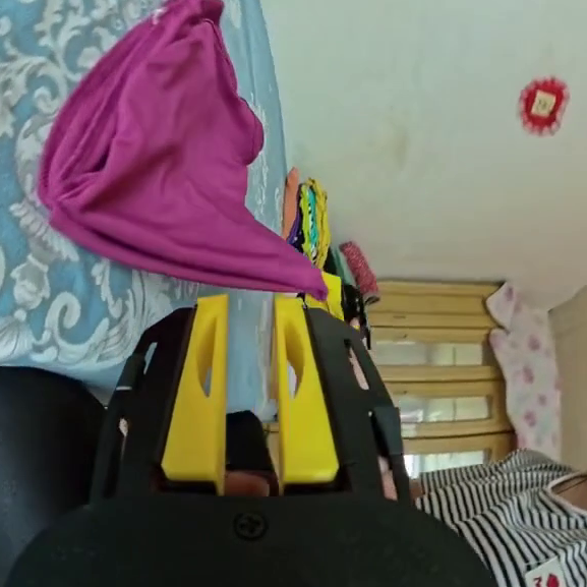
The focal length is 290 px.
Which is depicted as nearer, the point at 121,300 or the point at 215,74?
the point at 121,300

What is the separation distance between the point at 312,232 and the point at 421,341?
1.60 metres

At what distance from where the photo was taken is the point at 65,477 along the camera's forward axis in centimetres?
12.2

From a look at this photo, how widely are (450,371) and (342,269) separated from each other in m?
1.36

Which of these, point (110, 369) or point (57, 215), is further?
point (110, 369)

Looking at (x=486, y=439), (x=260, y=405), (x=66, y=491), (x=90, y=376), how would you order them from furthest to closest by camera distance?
(x=486, y=439) → (x=260, y=405) → (x=90, y=376) → (x=66, y=491)

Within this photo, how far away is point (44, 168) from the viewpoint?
4.66 inches

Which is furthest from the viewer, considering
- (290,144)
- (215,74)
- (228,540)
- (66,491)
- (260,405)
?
(290,144)

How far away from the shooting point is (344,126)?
4.116 feet

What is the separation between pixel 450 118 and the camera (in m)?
1.14

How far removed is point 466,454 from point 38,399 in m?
2.83

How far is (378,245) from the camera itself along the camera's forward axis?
215.9cm

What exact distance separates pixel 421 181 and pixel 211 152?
153.0cm

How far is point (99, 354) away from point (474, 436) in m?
2.78

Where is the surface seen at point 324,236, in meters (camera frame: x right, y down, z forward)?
(0.142, -0.258, 1.295)

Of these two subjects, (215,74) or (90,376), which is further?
(215,74)

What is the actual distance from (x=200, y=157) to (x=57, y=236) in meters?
0.24

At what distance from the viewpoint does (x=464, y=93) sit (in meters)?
1.00

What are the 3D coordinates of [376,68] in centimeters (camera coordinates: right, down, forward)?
(38.1, -92.9, 97.1)

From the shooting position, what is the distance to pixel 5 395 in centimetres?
11.1

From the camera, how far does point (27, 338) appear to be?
0.11m

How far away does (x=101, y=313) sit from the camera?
0.17 meters

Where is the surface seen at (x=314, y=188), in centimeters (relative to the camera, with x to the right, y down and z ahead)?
(12.0, -53.6, 142.8)
